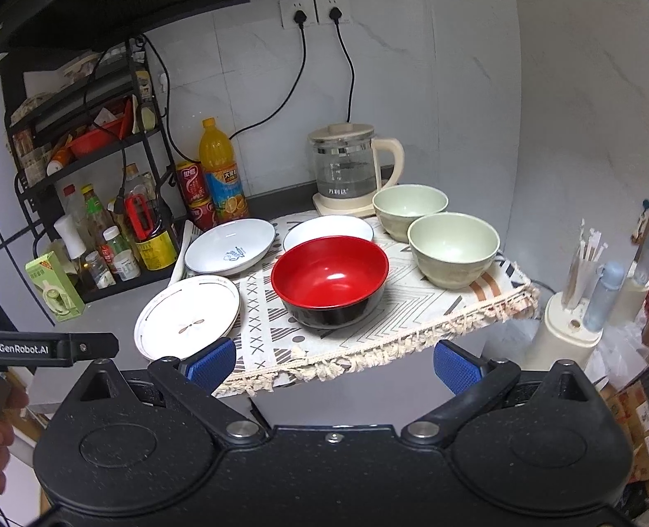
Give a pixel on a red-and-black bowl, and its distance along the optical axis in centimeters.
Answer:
[330,279], 49.9 centimeters

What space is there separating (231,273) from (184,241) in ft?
0.527

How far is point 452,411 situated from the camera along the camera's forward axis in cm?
6.1

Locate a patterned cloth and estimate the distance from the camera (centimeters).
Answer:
(391, 321), 43.7 centimeters

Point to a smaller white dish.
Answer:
[327,230]

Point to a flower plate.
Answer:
[188,311]

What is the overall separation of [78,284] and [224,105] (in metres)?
0.591

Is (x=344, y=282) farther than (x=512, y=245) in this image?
No

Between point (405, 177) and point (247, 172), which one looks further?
point (405, 177)

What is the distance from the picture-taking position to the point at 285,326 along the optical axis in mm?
458

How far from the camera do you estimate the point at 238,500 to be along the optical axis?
1.45 inches

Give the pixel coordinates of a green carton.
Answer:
[55, 286]

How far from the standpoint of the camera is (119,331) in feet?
1.646

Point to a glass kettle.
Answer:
(350, 168)

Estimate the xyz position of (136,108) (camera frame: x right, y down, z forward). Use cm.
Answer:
(-37.7, -30.9, 47.0)

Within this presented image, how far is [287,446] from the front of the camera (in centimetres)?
5.2

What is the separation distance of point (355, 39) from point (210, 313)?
2.391ft

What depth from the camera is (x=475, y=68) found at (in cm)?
73.9

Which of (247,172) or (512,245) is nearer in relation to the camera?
(247,172)

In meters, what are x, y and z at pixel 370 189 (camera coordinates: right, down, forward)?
(0.103, -0.168, 0.677)

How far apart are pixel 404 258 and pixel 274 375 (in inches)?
12.15

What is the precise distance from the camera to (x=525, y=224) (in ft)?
3.403

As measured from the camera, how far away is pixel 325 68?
66.3 cm
